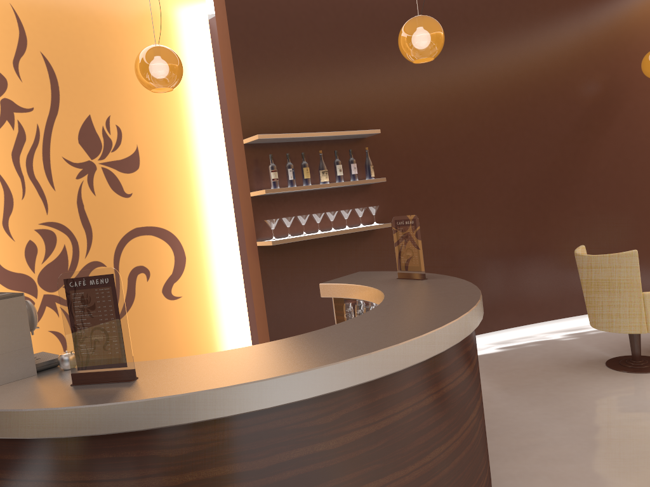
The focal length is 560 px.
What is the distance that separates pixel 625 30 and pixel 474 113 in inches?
78.1

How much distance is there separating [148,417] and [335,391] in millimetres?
613

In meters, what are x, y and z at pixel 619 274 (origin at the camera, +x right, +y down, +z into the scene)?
(2.28, 0.24, 4.36)

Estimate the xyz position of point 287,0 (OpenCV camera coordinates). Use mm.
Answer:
(-335, -2152, 4990)

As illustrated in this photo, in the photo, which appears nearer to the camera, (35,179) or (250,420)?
(250,420)

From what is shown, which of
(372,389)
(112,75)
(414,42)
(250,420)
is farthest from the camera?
(112,75)

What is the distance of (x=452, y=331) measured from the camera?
7.59 ft

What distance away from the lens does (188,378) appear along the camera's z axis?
196 centimetres

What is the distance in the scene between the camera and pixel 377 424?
6.80 ft

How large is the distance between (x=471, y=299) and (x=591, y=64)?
14.9 feet

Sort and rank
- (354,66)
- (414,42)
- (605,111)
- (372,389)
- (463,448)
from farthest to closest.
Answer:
1. (605,111)
2. (354,66)
3. (414,42)
4. (463,448)
5. (372,389)

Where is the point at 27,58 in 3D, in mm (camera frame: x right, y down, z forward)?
(-2267, -1415, 4291)

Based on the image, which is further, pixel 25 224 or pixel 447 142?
pixel 447 142

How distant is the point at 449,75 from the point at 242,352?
4.40m

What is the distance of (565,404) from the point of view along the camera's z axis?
13.4 feet

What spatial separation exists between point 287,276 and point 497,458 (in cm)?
231

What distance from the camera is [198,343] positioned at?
5217 millimetres

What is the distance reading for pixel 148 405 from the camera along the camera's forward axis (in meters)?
1.78

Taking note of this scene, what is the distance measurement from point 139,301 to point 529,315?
4001 millimetres

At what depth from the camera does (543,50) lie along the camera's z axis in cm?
598

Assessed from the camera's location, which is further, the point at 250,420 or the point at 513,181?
the point at 513,181

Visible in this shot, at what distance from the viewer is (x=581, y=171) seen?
6.12 m

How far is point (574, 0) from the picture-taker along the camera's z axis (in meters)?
6.02
